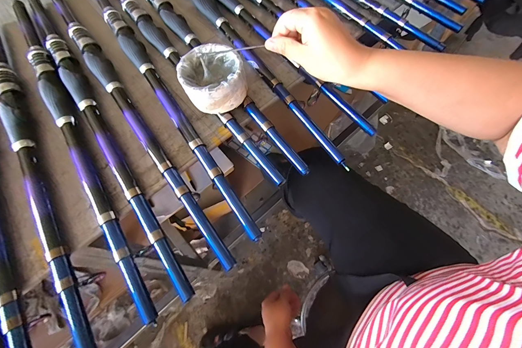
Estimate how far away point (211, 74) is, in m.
0.33
